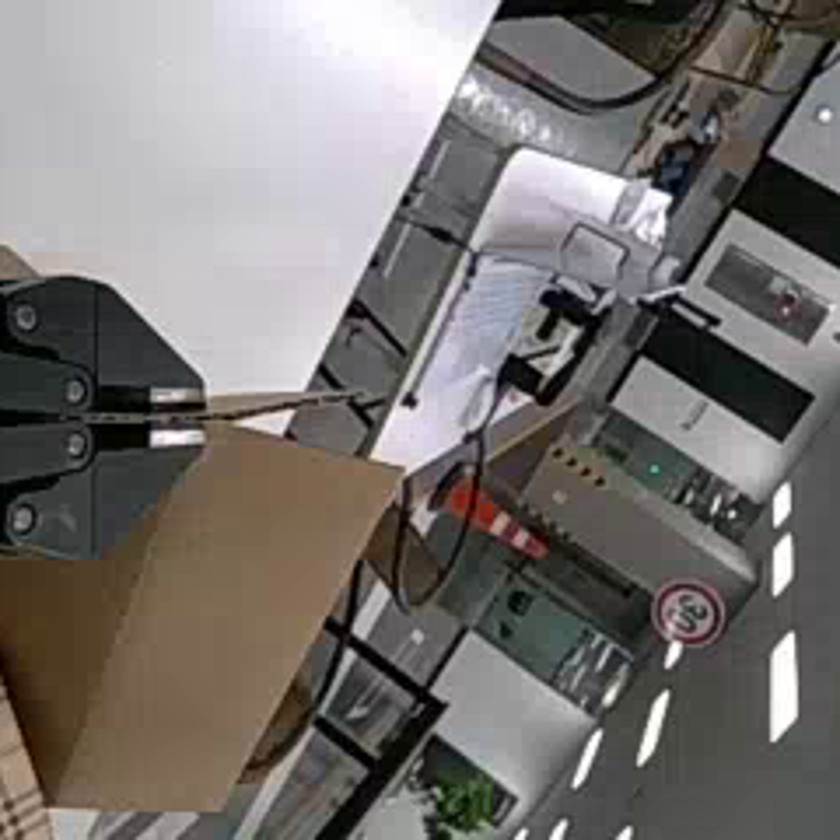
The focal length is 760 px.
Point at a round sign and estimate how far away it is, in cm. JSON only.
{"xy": [687, 614], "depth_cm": 490.2}
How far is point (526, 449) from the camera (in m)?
7.931
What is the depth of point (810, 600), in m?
6.046
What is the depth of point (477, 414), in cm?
150.1
